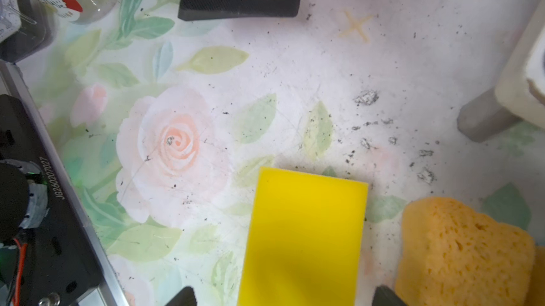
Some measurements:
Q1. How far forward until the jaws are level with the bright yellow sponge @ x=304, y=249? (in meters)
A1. 0.036

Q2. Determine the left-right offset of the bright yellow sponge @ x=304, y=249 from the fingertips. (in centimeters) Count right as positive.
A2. 1.3

